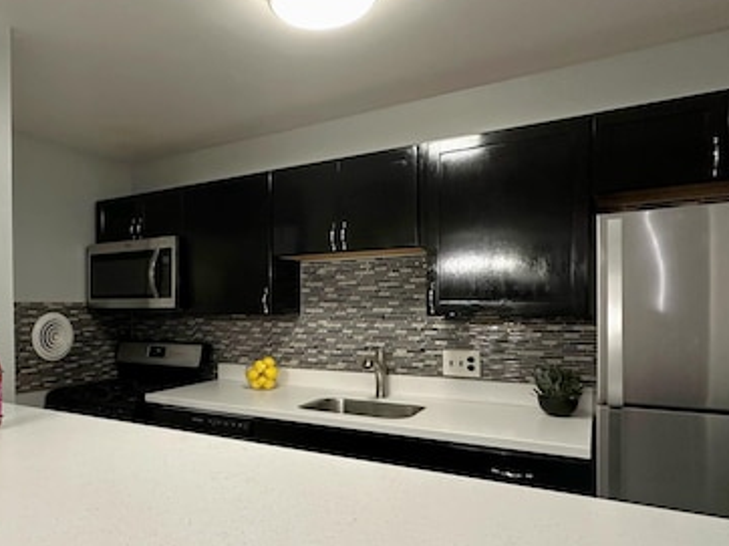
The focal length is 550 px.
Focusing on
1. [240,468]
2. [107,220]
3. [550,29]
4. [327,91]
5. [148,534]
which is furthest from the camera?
[107,220]

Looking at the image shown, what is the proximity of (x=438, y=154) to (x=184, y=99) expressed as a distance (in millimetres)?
1189

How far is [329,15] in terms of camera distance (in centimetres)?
165

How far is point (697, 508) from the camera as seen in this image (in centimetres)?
170

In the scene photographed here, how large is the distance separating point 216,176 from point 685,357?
8.21 feet

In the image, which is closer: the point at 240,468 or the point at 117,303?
the point at 240,468

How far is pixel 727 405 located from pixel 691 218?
528 millimetres

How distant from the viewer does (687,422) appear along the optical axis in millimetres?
1730

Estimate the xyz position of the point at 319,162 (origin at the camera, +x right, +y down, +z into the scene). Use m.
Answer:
(-0.25, -0.54, 2.79)

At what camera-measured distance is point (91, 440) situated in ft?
3.41

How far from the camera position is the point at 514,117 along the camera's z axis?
2.59m

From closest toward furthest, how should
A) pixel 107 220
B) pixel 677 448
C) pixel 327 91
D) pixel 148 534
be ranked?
1. pixel 148 534
2. pixel 677 448
3. pixel 327 91
4. pixel 107 220

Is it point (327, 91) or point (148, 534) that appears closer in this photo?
point (148, 534)

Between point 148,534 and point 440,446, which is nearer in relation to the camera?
point 148,534

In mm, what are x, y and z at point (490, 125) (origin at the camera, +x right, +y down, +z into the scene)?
(508, -626, 2619)

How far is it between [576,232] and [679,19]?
29.7 inches

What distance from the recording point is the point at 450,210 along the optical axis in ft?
7.81

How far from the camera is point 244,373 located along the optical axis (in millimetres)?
3071

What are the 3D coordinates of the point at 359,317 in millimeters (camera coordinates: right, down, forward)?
(-52, 232, 2809)

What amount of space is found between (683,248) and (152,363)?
105 inches

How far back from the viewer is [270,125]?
2987 millimetres

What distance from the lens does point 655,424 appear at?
176 centimetres

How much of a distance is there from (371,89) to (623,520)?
2.17m
